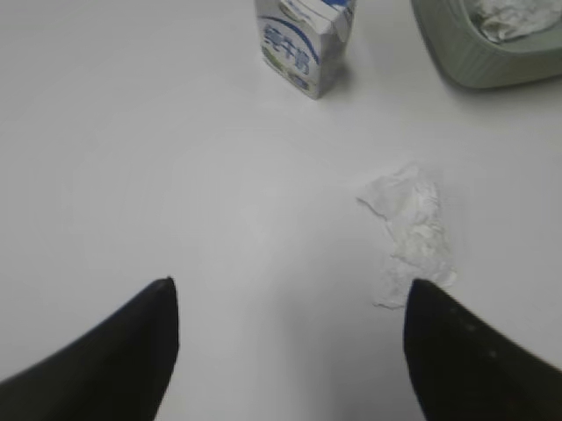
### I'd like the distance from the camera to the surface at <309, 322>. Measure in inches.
14.3 inches

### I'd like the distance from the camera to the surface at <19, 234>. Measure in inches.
15.6 inches

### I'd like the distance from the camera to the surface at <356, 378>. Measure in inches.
13.8 inches

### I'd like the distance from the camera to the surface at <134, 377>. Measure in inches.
3.6 inches

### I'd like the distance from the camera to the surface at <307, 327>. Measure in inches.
14.2 inches

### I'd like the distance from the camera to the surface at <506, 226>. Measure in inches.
14.4 inches

